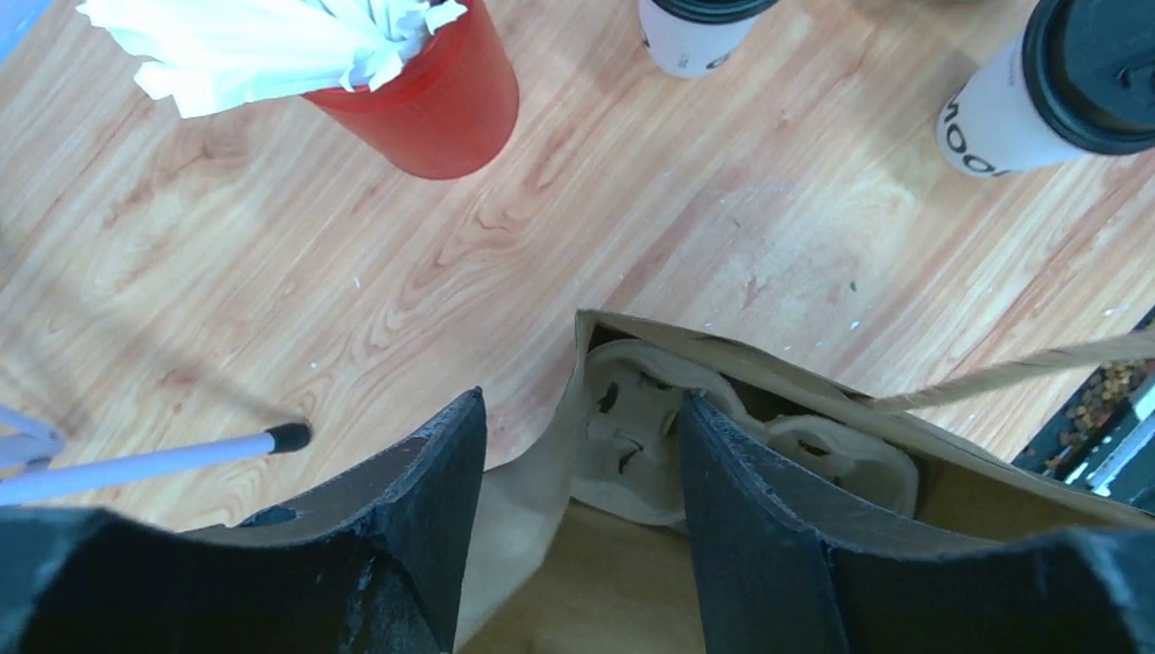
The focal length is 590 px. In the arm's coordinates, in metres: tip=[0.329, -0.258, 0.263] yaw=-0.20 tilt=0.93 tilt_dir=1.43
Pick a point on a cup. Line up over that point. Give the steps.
Cup: pixel (1056, 102)
Where the gripper would land: (608, 372)
Error right in the picture ≈ 0.214 m
Error up in the picture ≈ 0.133 m
Picture right, in the arm's axes = (cos(yaw), sin(yaw)) = (cos(-0.20), sin(-0.20)) = (0.980, -0.199)
Picture up, in the arm's axes = (-sin(yaw), cos(yaw)) = (0.199, 0.980)
Move = error right × picture right + error up × picture up = 0.214 × (0.980, -0.199) + 0.133 × (0.199, 0.980) = (0.236, 0.088) m
New position = tip + move = (0.329, -0.258) + (0.236, 0.088) = (0.565, -0.170) m
Length of the move = √(0.236² + 0.088²) = 0.252 m
Lined up before the move (within 0.02 m)? 0.252 ≥ 0.02, so no
